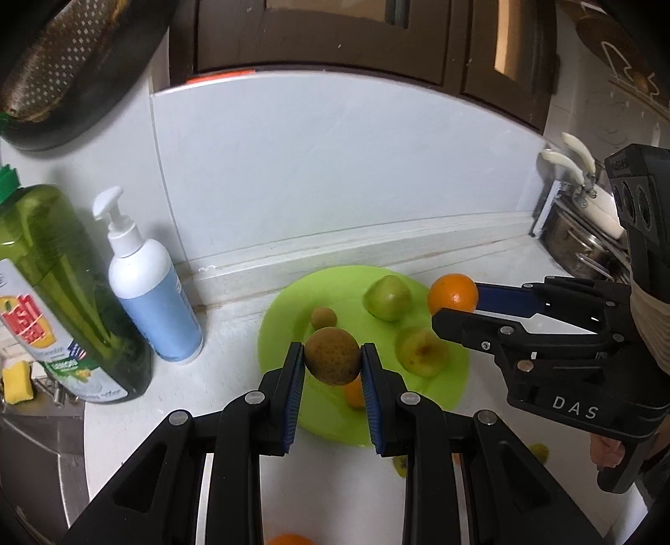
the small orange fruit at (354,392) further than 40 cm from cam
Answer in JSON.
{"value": false}
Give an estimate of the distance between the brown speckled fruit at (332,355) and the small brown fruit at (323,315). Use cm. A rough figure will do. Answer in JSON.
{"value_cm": 16}
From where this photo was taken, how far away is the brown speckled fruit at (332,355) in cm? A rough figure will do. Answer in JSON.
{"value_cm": 11}
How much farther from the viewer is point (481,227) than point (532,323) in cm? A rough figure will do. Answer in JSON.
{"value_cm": 11}
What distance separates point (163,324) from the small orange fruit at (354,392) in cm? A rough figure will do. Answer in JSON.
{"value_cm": 17}
